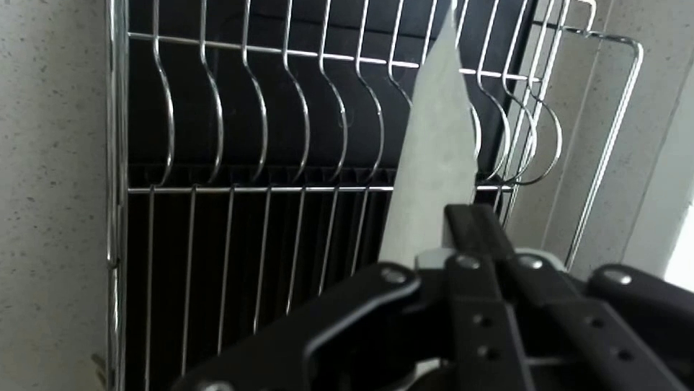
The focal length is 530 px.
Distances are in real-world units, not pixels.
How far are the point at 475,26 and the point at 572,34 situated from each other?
0.643 ft

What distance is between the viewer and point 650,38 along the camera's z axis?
480 mm

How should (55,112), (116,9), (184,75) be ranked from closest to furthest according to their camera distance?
1. (116,9)
2. (184,75)
3. (55,112)

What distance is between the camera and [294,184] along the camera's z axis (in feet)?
1.235

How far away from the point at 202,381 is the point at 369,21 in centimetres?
30.5

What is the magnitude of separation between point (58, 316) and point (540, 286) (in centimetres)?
43.7

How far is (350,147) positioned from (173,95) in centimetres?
13.0

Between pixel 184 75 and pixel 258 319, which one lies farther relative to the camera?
pixel 258 319

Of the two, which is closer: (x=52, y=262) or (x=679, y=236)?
(x=52, y=262)

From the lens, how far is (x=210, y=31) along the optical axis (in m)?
0.317

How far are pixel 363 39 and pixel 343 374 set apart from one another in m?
0.285

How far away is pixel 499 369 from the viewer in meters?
0.084

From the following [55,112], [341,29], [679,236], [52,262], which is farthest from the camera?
[679,236]

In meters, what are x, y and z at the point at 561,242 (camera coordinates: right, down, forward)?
(0.246, 0.053, 0.597)

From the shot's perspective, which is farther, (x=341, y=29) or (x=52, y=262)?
(x=52, y=262)

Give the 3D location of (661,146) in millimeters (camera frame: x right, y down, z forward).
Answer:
(293, -46, 478)

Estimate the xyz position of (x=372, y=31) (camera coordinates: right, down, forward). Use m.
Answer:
(0.017, -0.111, 0.357)

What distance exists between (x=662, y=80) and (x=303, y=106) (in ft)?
1.150

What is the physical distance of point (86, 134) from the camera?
39.9 cm

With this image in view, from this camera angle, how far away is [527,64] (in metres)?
0.421

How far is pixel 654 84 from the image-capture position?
1.576 feet

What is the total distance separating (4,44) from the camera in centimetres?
35.9

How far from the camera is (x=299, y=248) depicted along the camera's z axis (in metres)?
0.396
